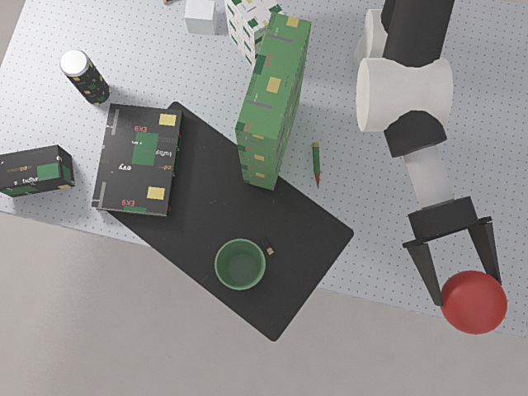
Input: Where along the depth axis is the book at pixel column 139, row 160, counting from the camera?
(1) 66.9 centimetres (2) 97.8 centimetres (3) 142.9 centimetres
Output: (2)
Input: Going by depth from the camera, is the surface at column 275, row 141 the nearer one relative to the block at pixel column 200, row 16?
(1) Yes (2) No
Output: (1)
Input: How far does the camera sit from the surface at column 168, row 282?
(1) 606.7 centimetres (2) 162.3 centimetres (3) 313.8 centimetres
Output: (2)
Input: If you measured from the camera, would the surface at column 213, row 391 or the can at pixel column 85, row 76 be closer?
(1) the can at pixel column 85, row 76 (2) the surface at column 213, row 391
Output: (1)
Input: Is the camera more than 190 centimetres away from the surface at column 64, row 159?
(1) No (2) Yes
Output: (1)
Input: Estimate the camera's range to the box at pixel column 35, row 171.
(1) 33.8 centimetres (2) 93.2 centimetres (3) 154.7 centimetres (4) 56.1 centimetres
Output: (2)
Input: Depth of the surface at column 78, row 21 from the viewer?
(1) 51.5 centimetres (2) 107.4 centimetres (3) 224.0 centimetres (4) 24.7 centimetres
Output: (2)
